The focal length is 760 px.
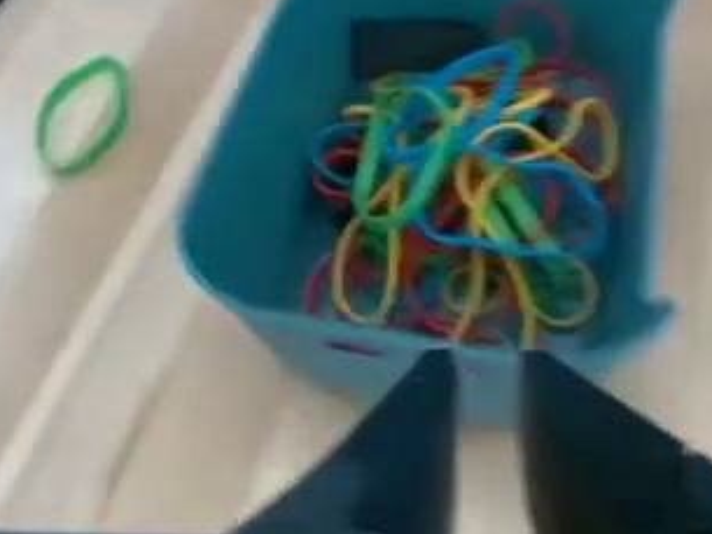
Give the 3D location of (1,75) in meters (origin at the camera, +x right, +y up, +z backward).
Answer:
(-0.182, 0.099, -0.395)

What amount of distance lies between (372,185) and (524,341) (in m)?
0.081

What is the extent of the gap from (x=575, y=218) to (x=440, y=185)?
54 mm

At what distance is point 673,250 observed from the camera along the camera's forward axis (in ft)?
0.963

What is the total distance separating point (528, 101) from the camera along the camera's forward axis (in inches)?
11.20

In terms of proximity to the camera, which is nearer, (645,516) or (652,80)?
(645,516)

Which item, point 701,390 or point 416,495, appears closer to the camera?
point 416,495

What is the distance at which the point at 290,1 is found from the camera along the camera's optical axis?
0.919 feet

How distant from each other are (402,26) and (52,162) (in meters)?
0.174

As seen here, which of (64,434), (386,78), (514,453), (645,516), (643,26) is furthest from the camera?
(386,78)

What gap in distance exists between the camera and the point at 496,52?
304 mm

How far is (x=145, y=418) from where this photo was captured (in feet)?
0.926

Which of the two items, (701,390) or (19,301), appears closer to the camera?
(701,390)

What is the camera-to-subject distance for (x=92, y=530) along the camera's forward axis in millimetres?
263

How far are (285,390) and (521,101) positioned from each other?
0.462ft

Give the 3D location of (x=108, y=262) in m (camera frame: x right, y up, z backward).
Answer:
(-0.104, 0.002, -0.323)

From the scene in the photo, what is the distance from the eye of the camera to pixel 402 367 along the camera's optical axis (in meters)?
0.223

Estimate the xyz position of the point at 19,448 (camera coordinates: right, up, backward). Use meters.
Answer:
(-0.122, -0.066, -0.282)

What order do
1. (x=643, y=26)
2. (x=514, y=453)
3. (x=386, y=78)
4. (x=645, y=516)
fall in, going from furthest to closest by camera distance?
(x=386, y=78), (x=643, y=26), (x=514, y=453), (x=645, y=516)

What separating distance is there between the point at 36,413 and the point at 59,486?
0.032 meters

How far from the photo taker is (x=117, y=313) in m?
0.309

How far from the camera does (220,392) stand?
0.285 meters

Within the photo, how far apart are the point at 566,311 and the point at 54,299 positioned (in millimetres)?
205
